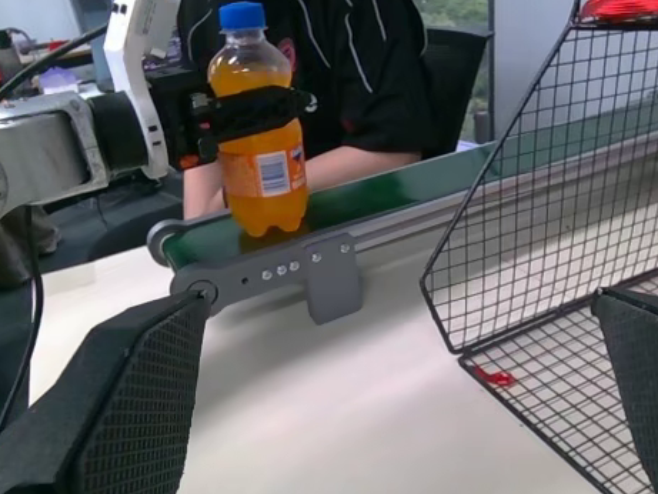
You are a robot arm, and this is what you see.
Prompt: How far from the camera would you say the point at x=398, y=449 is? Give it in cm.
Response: Approximately 31.8 cm

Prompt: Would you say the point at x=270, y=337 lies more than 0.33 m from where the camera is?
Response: Yes

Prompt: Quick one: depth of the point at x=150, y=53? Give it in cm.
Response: Approximately 36.0 cm

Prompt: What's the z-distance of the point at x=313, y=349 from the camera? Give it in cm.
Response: Approximately 41.9 cm

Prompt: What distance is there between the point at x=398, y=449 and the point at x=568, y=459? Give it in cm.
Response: Approximately 9.3 cm

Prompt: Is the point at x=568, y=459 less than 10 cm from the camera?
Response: No

